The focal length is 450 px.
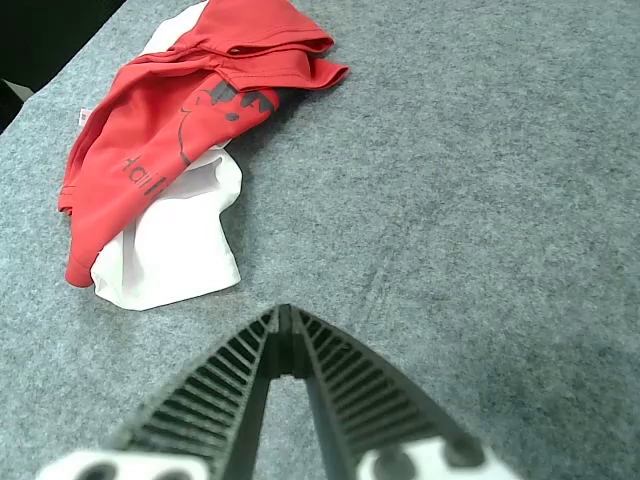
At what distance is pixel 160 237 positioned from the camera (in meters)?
0.301

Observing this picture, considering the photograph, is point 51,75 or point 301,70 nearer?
point 301,70

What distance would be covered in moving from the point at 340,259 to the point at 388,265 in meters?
0.032

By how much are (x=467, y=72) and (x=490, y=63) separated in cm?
2.0

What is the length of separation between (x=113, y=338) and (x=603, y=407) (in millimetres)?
292

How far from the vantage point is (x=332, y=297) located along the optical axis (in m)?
0.288

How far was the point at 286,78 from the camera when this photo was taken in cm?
34.7

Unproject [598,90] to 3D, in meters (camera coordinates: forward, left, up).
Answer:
(0.331, -0.205, 0.110)

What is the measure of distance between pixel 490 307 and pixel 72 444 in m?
0.263

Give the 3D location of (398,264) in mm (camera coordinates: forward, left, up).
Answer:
(291, -52, -15)

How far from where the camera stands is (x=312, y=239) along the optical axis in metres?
0.311

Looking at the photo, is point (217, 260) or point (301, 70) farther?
point (301, 70)

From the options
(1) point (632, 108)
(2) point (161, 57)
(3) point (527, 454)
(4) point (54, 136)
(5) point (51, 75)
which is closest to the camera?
(3) point (527, 454)

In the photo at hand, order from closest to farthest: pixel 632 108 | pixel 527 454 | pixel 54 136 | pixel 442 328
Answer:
pixel 527 454, pixel 442 328, pixel 632 108, pixel 54 136

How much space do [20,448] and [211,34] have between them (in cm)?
31.4

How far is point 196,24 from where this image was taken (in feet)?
1.183

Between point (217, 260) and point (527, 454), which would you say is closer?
point (527, 454)

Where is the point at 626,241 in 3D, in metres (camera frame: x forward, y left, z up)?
(0.275, -0.187, 0.000)

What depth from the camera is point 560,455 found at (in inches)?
8.98

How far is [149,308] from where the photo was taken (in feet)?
0.999

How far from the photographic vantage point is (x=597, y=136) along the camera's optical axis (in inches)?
12.31

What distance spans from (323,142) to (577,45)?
21.4 centimetres

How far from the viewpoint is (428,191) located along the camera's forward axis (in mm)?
313
